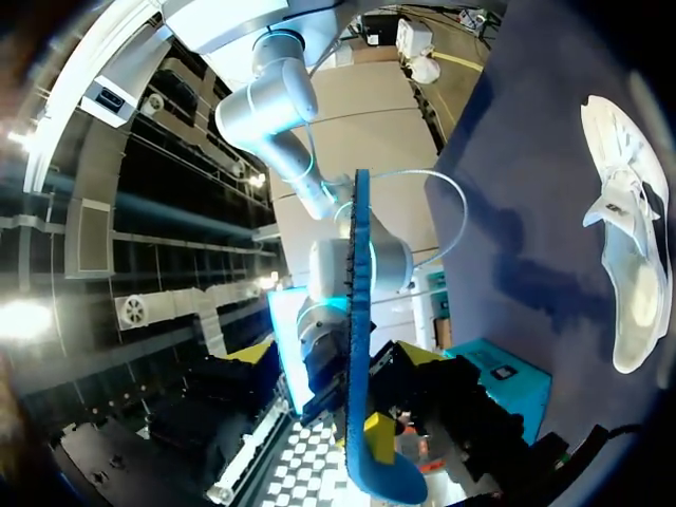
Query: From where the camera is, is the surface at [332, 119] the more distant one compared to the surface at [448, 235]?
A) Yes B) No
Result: A)
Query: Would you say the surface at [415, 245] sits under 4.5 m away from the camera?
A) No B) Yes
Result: B)
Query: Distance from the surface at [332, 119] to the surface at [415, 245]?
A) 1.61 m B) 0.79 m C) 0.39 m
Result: A)
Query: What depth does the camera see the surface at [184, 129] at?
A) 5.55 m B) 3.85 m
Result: B)
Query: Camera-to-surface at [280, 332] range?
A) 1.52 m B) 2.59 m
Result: A)
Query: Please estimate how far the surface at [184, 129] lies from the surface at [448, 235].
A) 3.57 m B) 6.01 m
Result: B)
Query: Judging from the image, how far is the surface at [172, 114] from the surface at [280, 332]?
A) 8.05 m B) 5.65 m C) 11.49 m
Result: B)
